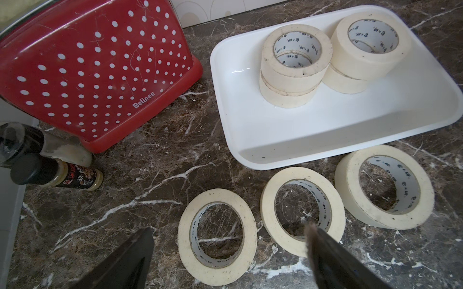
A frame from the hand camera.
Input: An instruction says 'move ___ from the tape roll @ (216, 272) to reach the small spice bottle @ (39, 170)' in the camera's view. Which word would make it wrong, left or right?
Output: Right.
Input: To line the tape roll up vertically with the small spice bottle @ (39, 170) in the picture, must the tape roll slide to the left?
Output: Yes.
